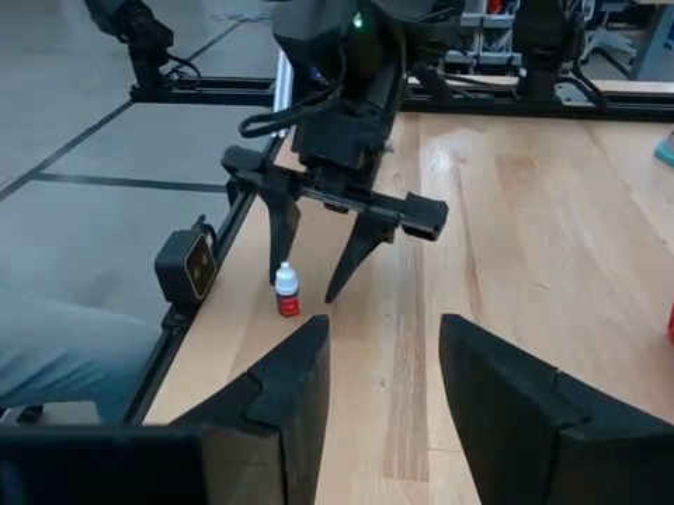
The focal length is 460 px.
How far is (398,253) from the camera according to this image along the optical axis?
43.3cm

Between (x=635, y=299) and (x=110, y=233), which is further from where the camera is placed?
(x=110, y=233)

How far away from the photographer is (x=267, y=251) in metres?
0.434

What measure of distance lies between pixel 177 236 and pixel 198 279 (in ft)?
0.128

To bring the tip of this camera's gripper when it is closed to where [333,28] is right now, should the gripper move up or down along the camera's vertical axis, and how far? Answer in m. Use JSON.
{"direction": "up", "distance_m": 0.161}

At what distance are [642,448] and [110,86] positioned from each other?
12.502ft

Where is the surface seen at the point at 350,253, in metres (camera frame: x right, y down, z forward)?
(0.010, 0.001, 0.348)

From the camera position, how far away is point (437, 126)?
2.162 feet

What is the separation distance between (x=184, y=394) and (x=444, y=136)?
48.7 centimetres

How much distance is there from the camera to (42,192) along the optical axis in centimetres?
212.3

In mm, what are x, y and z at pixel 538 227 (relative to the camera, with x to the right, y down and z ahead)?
(206, -25, 462)

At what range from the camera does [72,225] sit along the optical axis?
1.916m

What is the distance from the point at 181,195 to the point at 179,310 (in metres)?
1.849

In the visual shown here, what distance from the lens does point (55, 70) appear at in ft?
11.496

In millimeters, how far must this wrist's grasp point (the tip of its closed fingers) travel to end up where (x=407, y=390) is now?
221

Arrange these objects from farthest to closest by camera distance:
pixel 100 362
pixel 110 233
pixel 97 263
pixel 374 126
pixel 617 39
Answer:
pixel 617 39
pixel 110 233
pixel 97 263
pixel 100 362
pixel 374 126

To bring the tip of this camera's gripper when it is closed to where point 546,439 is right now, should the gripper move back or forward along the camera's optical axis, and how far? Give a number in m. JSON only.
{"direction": "back", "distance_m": 0.049}

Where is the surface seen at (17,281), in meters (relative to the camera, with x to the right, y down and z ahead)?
(-1.164, 0.105, 1.638)

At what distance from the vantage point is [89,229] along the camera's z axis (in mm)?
1888

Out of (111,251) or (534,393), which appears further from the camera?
(111,251)

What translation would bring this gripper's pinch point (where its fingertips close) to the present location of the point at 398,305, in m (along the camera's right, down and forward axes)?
(0.040, 0.025, 0.269)

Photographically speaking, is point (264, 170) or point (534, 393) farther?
point (264, 170)

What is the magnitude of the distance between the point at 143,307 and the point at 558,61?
139.1 cm

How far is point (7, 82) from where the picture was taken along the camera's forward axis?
3305 millimetres

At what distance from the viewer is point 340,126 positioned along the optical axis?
0.310 metres

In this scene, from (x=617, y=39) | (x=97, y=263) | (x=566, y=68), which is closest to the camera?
(x=566, y=68)

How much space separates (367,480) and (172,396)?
0.469ft
